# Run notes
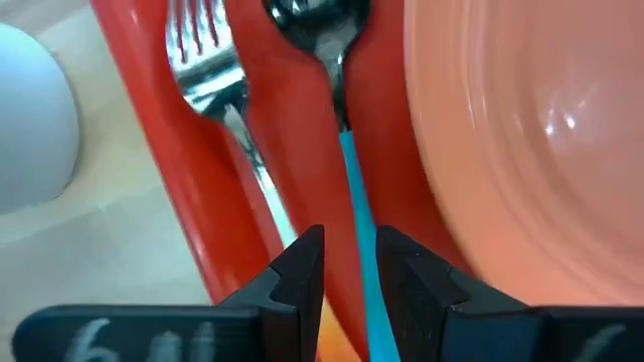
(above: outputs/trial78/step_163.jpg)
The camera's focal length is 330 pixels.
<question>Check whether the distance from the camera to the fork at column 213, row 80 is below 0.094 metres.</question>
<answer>nope</answer>
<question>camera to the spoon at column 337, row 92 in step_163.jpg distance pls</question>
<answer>0.128 metres</answer>
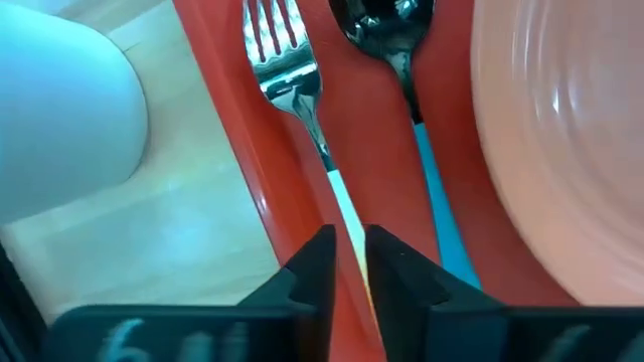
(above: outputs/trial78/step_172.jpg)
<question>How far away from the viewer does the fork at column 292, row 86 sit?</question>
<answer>0.138 metres</answer>
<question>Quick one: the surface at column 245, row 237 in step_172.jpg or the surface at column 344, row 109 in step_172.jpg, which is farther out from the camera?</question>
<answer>the surface at column 245, row 237 in step_172.jpg</answer>
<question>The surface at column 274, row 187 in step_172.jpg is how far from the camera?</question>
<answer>0.157 metres</answer>
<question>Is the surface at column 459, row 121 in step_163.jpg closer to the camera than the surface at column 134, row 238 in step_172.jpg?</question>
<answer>yep</answer>
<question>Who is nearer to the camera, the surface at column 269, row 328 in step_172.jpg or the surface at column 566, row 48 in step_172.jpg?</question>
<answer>the surface at column 269, row 328 in step_172.jpg</answer>
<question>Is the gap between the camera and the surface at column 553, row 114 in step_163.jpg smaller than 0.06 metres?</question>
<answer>nope</answer>
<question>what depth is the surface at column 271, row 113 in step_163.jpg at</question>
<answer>0.139 metres</answer>
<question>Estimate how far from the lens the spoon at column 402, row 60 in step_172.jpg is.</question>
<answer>0.143 metres</answer>
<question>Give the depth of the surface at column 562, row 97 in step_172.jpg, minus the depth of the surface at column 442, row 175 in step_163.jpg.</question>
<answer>0.028 metres</answer>
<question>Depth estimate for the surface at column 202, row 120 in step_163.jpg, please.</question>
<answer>0.144 metres</answer>
